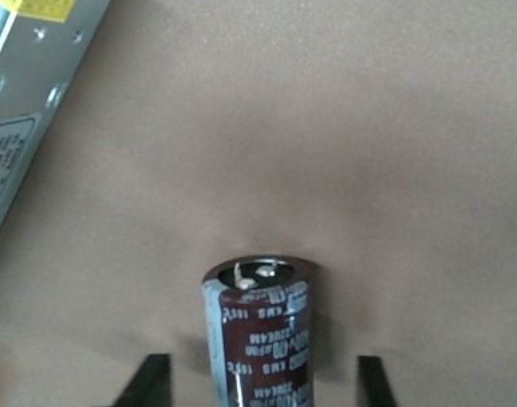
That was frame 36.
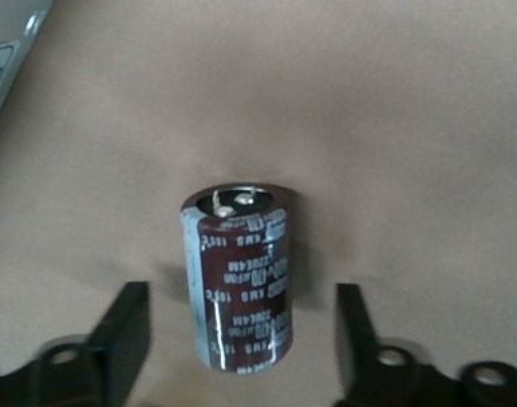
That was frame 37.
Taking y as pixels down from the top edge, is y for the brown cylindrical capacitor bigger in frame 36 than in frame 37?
yes
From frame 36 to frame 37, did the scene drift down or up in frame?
up
